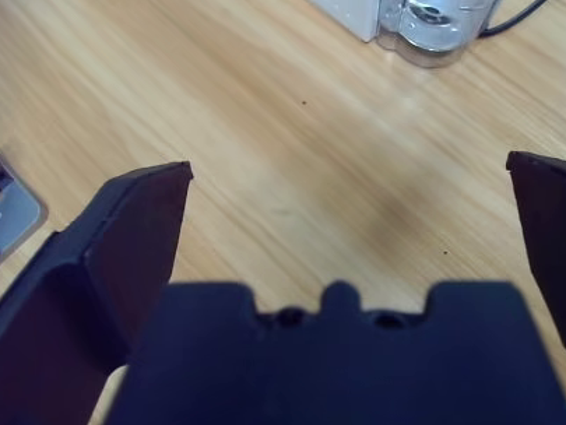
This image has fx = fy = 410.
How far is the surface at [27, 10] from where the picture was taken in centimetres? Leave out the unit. 38.6
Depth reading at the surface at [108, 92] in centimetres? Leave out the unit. 35.7
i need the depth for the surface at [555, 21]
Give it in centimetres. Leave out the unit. 31.5
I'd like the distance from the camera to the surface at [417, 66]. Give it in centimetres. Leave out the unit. 32.4
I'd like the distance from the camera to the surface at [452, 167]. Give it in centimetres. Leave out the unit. 30.3
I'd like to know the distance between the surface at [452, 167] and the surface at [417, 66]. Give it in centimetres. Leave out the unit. 9.0
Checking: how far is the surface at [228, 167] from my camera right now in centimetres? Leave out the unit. 32.8
